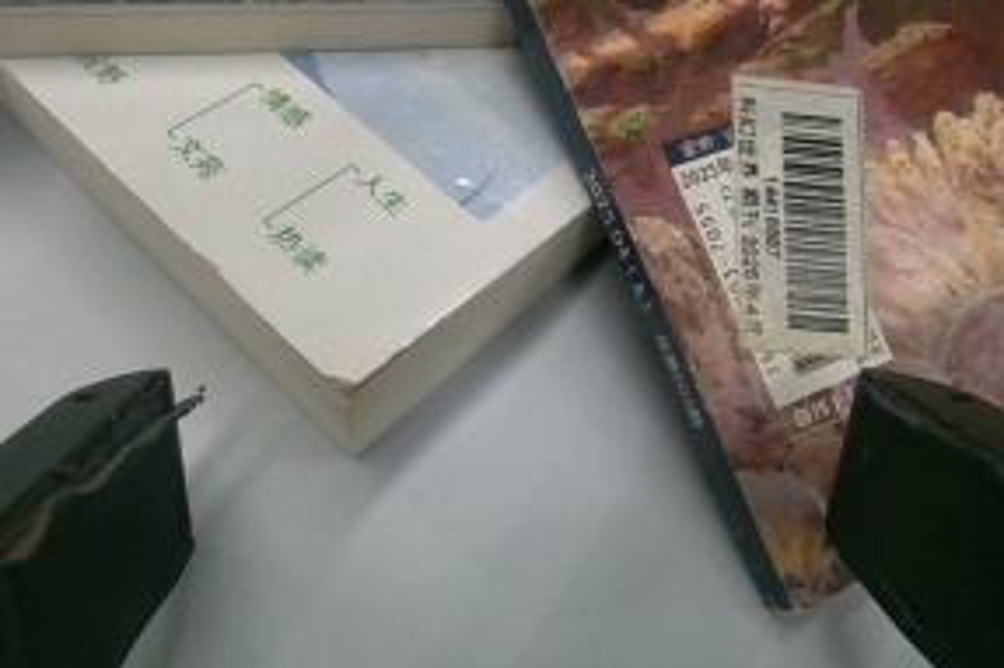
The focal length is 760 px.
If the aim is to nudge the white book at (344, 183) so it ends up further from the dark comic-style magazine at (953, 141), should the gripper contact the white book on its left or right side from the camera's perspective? right
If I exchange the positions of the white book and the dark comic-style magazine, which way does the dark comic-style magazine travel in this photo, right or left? left
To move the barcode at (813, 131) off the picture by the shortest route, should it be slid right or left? right
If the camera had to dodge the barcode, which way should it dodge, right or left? left
